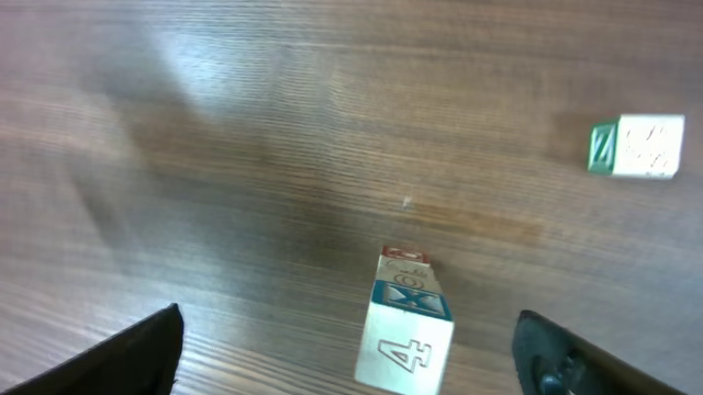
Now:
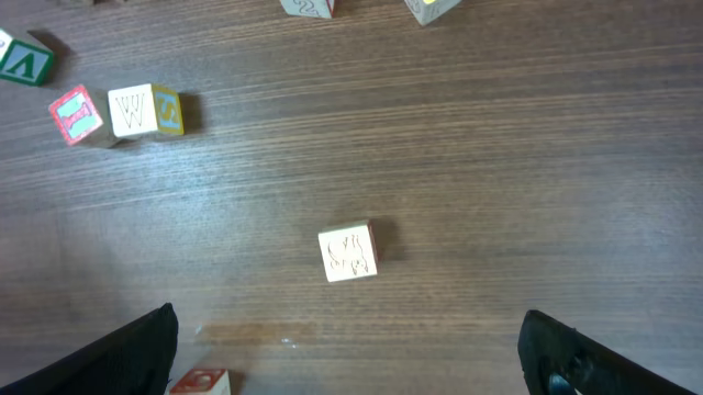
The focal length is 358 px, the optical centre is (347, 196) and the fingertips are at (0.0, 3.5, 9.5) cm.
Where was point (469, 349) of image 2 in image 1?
out of view
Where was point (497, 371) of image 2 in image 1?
out of view
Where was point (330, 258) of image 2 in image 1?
[626, 144]
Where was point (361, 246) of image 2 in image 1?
[668, 139]
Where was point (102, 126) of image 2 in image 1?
out of view
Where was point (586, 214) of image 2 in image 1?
out of view
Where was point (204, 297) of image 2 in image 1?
[424, 171]
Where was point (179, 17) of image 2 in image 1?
out of view
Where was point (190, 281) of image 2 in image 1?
[413, 150]
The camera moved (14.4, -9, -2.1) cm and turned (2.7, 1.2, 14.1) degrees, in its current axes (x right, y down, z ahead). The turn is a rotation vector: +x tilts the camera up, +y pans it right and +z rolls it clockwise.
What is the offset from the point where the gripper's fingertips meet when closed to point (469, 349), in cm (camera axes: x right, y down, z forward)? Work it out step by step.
Match in image 1: out of view, so can't triangulate
Estimated depth ≈ 23.6 cm
Right of the camera = (x - centre x) · depth / focal length = (469 - 347) · 23.6 / 358 = 8.0 cm
Down from the camera = (y - centre y) · depth / focal length = (349 - 196) · 23.6 / 358 = 10.1 cm
From the fingertips = (right, down, depth) - fingertips = (8.0, 10.1, 23.6) - (0.0, 3.5, 9.5) = (8.0, 6.6, 14.1) cm
Would closing now pinch that exact spot? no
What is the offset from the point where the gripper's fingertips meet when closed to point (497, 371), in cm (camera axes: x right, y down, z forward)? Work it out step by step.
Match in image 1: out of view, so can't triangulate
Estimated depth ≈ 23.4 cm
Right of the camera ≈ 9.9 cm
Down from the camera ≈ 11.6 cm
From the fingertips = (right, down, depth) - fingertips = (9.9, 11.6, 23.4) - (0.0, 3.5, 9.5) = (9.9, 8.1, 13.9) cm
Would closing now pinch that exact spot? no
